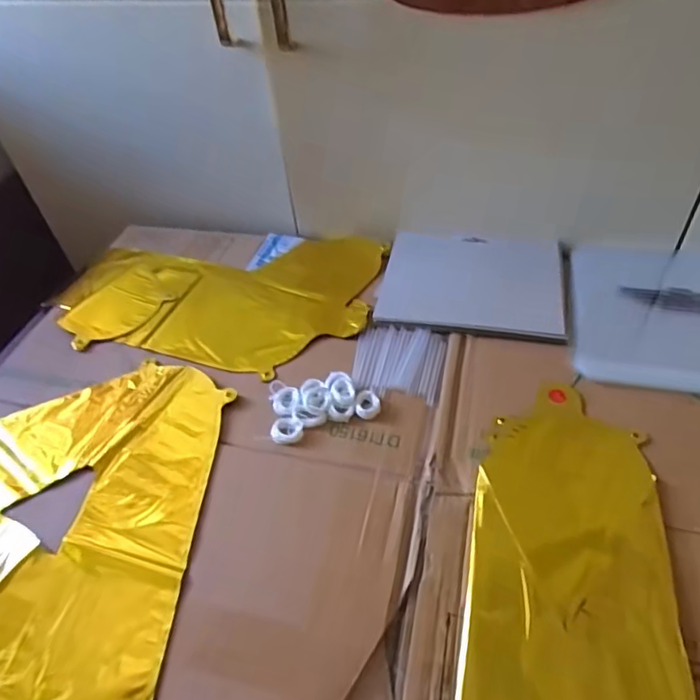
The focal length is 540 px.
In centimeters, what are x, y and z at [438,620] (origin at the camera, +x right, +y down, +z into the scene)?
(6.1, 18.7, 37.2)

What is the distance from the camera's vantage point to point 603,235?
0.685 metres

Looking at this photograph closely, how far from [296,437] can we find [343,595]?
14.0 cm

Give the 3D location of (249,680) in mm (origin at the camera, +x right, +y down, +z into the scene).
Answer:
(-67, 219, 356)

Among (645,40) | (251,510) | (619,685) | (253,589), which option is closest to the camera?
(619,685)

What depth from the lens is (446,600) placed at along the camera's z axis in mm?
379

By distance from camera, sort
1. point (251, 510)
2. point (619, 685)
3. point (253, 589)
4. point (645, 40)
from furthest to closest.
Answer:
point (645, 40), point (251, 510), point (253, 589), point (619, 685)

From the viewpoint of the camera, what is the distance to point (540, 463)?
442mm

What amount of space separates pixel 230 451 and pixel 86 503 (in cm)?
12.4

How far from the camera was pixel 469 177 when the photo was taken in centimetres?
71.4

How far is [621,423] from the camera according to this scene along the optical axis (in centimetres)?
47.0

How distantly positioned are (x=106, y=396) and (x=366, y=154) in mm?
428

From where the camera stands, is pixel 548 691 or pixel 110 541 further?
pixel 110 541

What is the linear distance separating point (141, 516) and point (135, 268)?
345 mm

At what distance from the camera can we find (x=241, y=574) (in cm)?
40.4

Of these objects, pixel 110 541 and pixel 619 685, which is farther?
pixel 110 541

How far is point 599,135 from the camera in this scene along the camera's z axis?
0.666 meters

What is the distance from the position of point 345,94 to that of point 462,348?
0.351 meters

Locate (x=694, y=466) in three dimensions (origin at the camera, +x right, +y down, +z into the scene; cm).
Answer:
(27.9, 9.4, 43.5)

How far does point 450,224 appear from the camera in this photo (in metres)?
0.725

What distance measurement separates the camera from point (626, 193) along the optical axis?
2.188 feet

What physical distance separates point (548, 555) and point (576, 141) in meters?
0.522

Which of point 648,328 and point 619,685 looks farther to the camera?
point 648,328
